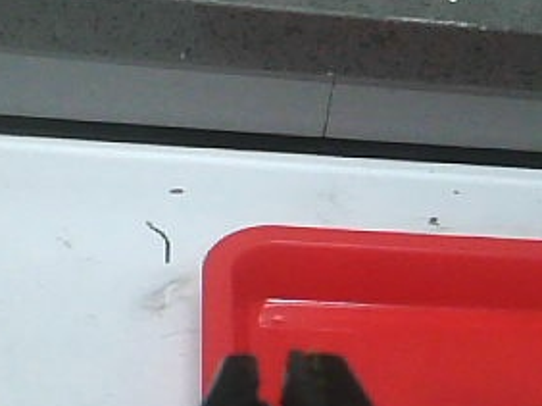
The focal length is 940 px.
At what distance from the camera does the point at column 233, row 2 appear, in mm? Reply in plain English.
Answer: In camera coordinates, the point at column 233, row 2 has a depth of 514 millimetres.
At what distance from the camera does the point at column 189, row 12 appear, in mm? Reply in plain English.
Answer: In camera coordinates, the point at column 189, row 12 has a depth of 514 millimetres.
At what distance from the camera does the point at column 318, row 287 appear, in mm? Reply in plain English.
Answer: In camera coordinates, the point at column 318, row 287 has a depth of 465 millimetres.
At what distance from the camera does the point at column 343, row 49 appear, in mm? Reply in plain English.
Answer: In camera coordinates, the point at column 343, row 49 has a depth of 533 millimetres.
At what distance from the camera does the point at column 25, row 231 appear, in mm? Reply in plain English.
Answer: In camera coordinates, the point at column 25, row 231 has a depth of 490 millimetres.
